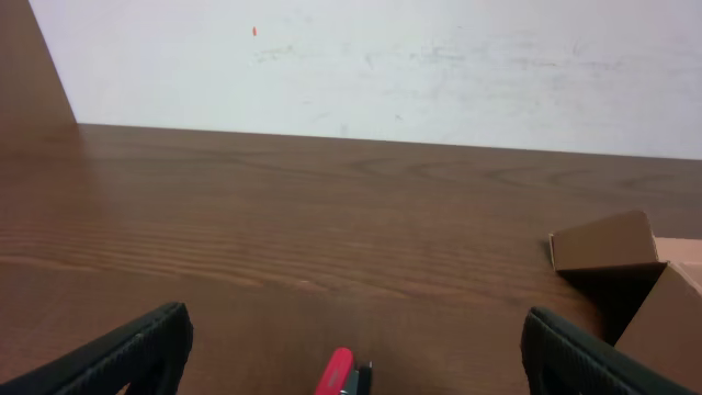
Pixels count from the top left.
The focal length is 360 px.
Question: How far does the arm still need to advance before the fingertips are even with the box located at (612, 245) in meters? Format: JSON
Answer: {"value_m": 0.163}

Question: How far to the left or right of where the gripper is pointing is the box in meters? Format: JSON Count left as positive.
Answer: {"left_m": -0.204}

